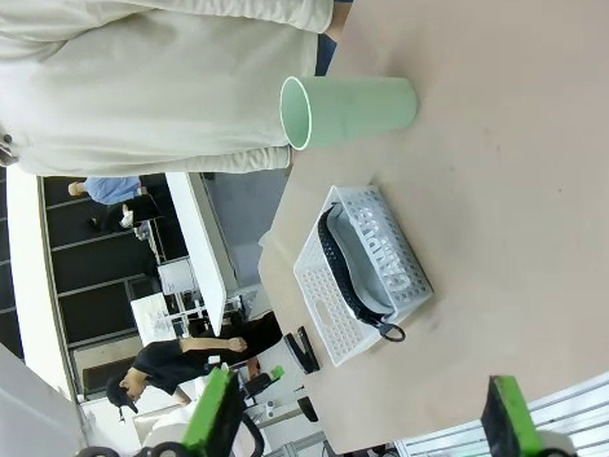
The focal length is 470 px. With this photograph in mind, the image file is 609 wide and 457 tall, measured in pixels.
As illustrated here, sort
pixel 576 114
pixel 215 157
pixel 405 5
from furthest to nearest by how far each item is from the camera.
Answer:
pixel 215 157
pixel 405 5
pixel 576 114

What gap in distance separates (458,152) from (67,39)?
583 millimetres

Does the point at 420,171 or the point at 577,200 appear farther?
the point at 420,171

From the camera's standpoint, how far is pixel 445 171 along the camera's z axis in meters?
0.53

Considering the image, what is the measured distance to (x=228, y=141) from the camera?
84.4cm

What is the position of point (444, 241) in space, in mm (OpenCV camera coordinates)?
(171, 15, 561)

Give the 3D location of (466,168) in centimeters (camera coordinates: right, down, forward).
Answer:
(18.0, -6.7, 50.3)

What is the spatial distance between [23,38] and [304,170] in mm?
538

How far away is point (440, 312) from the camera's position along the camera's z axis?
59.6 centimetres

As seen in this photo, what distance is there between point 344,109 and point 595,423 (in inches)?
19.15

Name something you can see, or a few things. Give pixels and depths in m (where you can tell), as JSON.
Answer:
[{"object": "basket", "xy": [335, 295]}, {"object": "cup", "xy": [353, 113], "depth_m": 0.493}]

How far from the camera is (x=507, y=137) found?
441 millimetres

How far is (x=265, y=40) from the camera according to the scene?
74.5 centimetres

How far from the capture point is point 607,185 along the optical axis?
1.155 ft

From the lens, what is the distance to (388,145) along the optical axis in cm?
62.2

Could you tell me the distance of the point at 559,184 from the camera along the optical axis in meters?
0.40

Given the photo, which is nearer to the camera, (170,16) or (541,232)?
(541,232)

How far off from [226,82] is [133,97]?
154 millimetres
